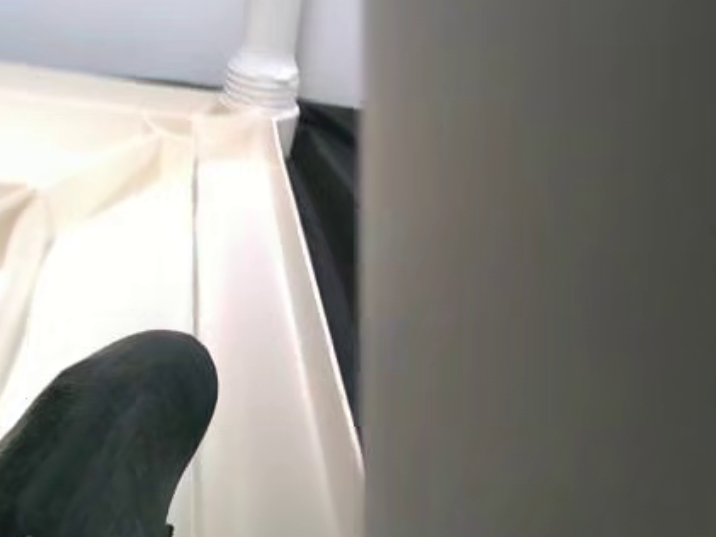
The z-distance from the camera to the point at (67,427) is 71 mm.
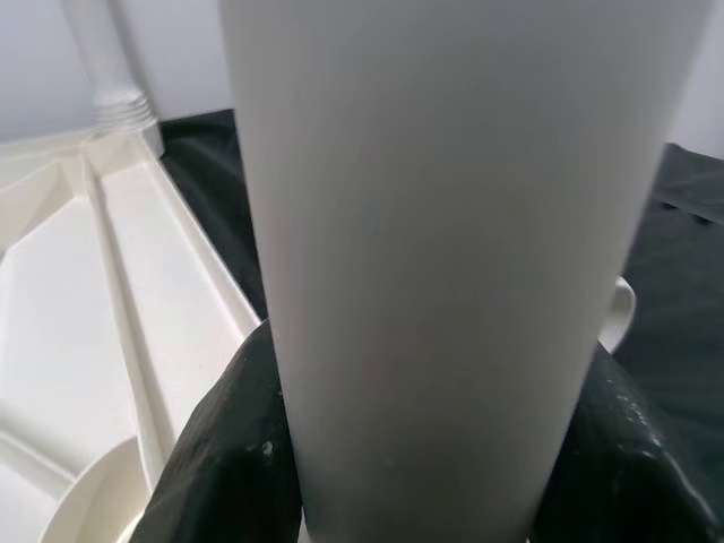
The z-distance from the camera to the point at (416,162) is 46 mm.
